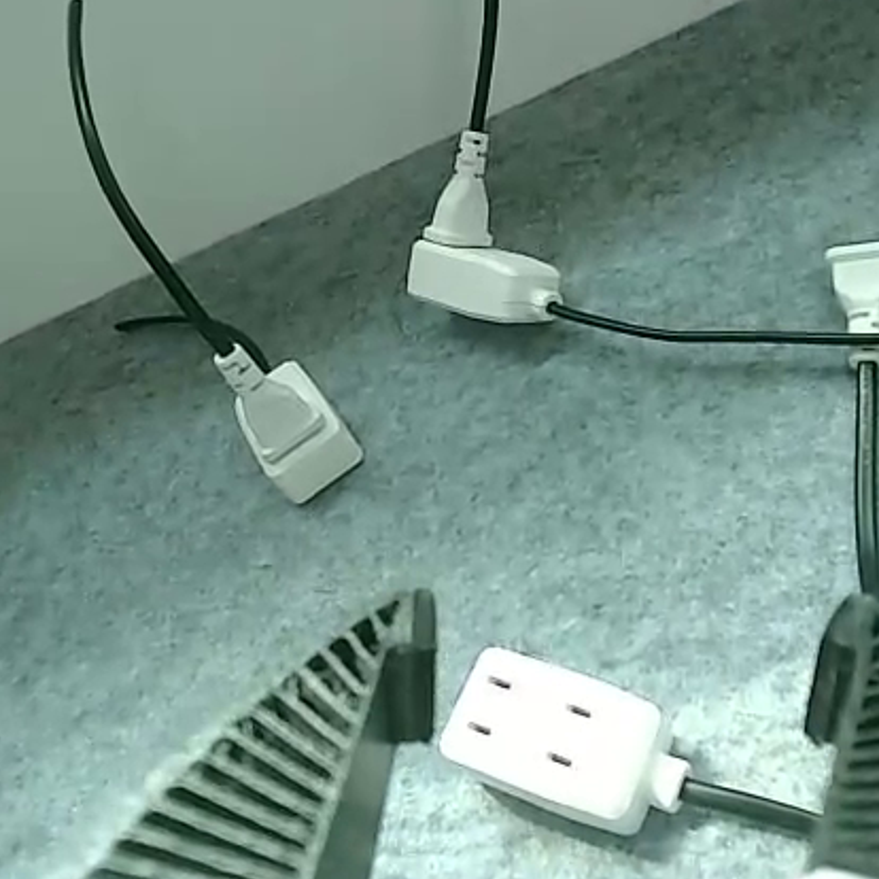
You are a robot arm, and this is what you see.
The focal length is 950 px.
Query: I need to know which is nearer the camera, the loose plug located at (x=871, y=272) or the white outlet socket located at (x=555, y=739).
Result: white outlet socket
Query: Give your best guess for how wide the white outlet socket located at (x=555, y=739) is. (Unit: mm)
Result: 31
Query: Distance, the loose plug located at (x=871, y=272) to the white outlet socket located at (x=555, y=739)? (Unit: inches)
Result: 6.2
